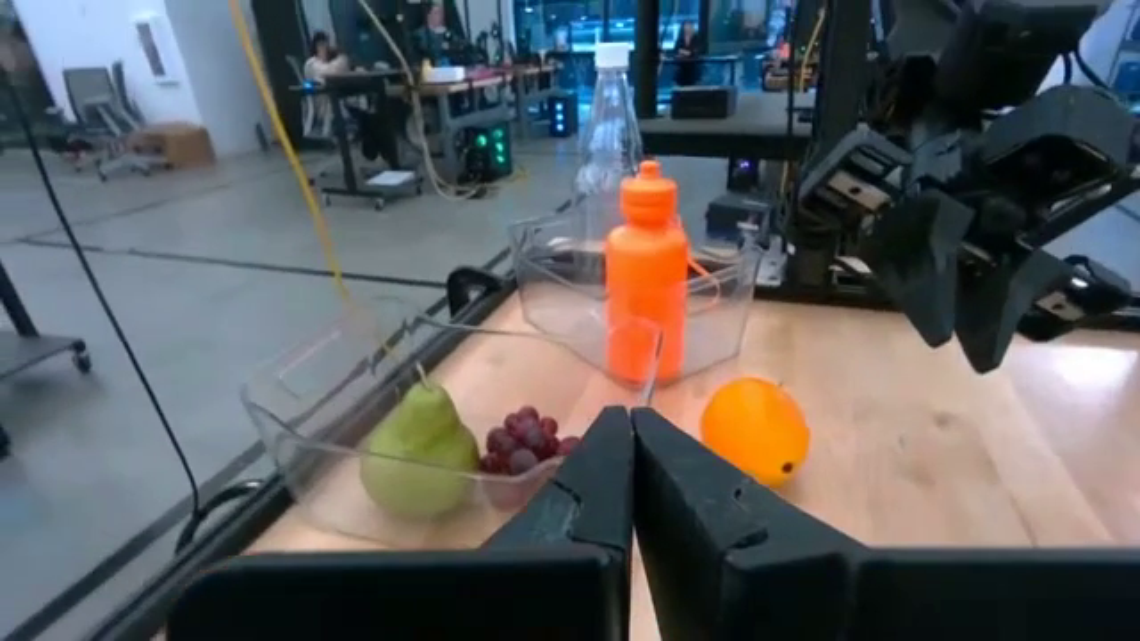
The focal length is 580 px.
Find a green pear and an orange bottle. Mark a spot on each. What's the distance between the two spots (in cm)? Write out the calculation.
Green pear: at (417, 481), depth ≈ 33.9 cm
Orange bottle: at (647, 243), depth ≈ 47.5 cm
Difference across the image ≈ 22.1 cm
Depth difference = 47.5 − 33.9 = 13.6 cm
Distance = √(difference across the image² + depth difference²) = √(22.1² + 13.6²) = 25.9 cm
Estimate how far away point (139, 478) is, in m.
1.68
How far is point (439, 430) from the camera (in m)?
0.37
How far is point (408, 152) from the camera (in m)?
4.71
